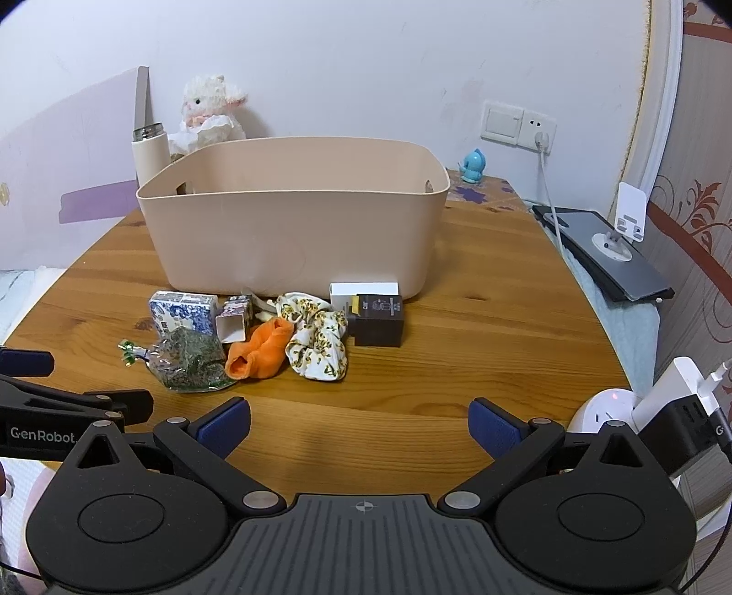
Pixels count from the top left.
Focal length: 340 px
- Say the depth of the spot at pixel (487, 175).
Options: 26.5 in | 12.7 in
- 26.5 in
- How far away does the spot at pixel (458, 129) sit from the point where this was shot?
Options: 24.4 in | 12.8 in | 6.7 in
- 24.4 in
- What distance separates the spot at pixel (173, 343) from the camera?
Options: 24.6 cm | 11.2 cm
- 24.6 cm
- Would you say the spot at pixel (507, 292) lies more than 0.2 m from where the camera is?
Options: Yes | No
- Yes
